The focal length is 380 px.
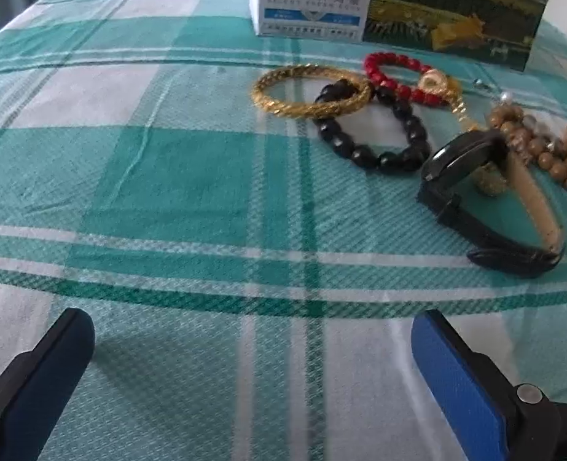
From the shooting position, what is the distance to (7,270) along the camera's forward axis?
11.7cm

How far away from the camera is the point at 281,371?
0.367 feet

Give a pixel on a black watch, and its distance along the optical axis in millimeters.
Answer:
(476, 191), 177 millimeters

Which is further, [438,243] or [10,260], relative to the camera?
[438,243]

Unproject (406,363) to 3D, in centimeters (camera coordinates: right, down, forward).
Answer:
(4.2, 4.5, 11.7)

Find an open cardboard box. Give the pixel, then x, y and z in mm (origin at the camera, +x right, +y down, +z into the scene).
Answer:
[390, 0], at (87, -175, 248)

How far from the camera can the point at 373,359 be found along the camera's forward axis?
0.385ft

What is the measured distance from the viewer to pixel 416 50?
28.5 centimetres

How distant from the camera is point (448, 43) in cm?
28.0

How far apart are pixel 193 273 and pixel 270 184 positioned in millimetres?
55

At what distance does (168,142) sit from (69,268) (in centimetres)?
8.0

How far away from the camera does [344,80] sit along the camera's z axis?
21.1 centimetres

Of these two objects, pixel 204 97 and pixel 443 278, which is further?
pixel 204 97

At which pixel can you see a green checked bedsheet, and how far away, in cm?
[132,166], 16.0 cm

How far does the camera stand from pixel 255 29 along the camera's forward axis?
0.890ft

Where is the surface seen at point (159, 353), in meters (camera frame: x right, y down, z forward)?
(-0.038, 0.039, 0.110)

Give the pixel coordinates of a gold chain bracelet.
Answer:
(310, 91)

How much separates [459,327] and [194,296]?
0.096 meters

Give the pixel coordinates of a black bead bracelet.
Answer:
(371,133)

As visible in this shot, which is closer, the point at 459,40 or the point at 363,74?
the point at 363,74

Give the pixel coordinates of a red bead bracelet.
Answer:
[396,77]

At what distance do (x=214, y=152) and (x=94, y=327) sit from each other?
0.097 m

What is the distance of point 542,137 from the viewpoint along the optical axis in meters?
0.202
